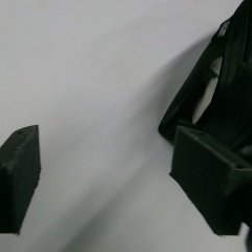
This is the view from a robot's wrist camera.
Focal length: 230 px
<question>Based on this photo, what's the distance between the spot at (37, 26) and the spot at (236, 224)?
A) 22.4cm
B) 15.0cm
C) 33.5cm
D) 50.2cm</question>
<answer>A) 22.4cm</answer>
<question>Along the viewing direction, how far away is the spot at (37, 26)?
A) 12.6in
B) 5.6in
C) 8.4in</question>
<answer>C) 8.4in</answer>
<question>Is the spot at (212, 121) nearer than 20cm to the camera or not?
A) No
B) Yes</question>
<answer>B) Yes</answer>
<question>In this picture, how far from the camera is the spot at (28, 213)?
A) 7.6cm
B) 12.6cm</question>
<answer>B) 12.6cm</answer>
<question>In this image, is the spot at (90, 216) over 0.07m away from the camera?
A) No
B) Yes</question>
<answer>B) Yes</answer>
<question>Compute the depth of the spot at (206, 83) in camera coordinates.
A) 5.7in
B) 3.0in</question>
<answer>A) 5.7in</answer>
